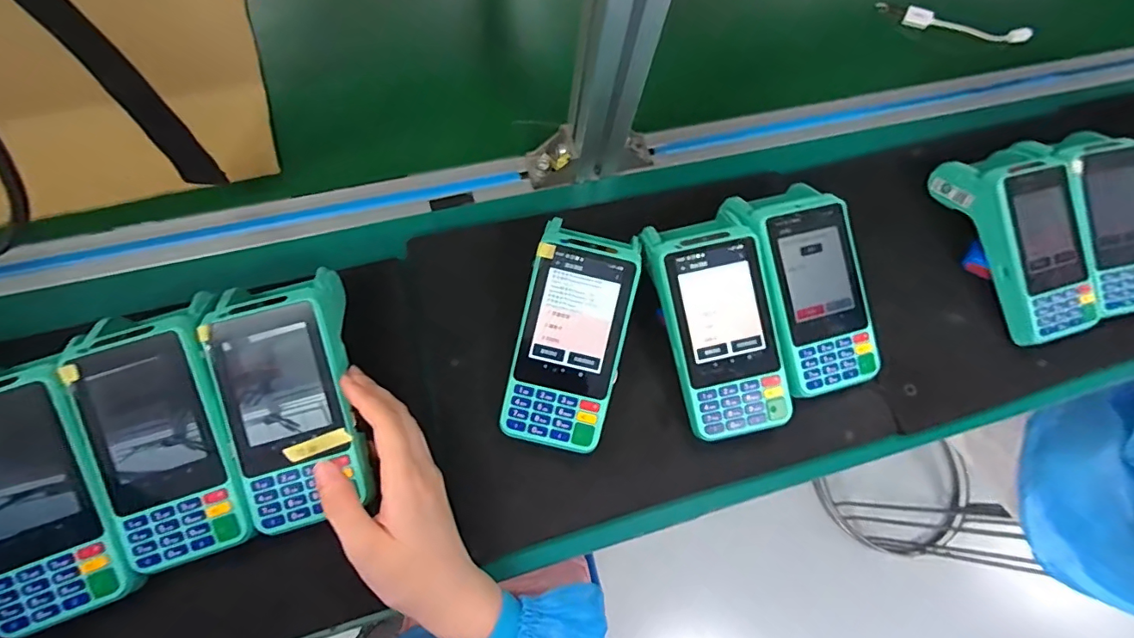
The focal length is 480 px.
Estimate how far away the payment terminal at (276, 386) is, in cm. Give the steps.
Endpoints: (238, 288), (293, 531)
True size ≈ 16.7 cm
Apparent size = sqrt((293 - 238)^2 + (531 - 288)^2) = 249 px
Depth = focal length * true size / apparent size = 480 * 16.7 / 249 = 32.2 cm
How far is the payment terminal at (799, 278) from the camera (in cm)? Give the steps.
Endpoints: (777, 195), (833, 392)
True size ≈ 16.4 cm
Apparent size = sqrt((833 - 777)^2 + (392 - 195)^2) = 205 px
Depth = focal length * true size / apparent size = 480 * 16.4 / 205 = 38.4 cm
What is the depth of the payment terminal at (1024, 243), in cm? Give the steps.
Endpoints: (994, 153), (1044, 343)
True size ≈ 17.2 cm
Apparent size = sqrt((1044 - 994)^2 + (343 - 153)^2) = 196 px
Depth = focal length * true size / apparent size = 480 * 17.2 / 196 = 42.1 cm
